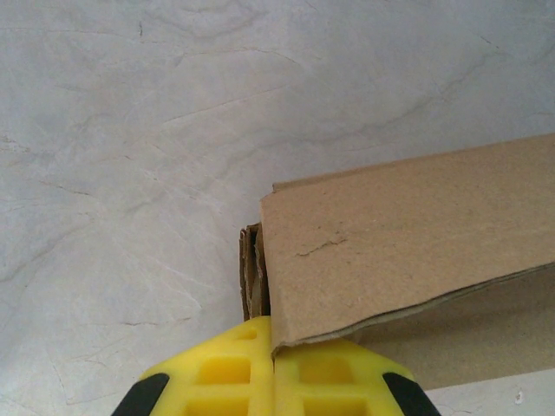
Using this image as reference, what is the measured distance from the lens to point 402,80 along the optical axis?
0.278 meters

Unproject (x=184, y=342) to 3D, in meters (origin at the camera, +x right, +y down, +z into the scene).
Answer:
(-0.063, 0.095, 0.241)

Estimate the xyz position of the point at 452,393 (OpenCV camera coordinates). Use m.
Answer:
(0.129, 0.132, 0.241)

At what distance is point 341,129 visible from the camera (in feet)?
0.883

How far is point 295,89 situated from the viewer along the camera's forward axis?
273mm

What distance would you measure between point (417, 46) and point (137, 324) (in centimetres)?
31.2

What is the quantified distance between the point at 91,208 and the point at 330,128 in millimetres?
193

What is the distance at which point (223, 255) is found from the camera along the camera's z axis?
0.824ft

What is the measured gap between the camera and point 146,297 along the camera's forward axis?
9.64 inches

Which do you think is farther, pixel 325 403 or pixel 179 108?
pixel 179 108

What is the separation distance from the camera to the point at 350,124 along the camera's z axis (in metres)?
0.270

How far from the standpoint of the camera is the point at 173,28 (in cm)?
27.9

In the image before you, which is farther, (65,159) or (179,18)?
(179,18)

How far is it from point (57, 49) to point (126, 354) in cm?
24.5

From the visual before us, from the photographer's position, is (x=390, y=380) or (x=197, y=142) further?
(x=197, y=142)

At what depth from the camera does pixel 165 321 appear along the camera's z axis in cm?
24.3

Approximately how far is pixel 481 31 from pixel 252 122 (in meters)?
0.212

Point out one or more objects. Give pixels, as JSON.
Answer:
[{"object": "paper box", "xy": [408, 252]}]
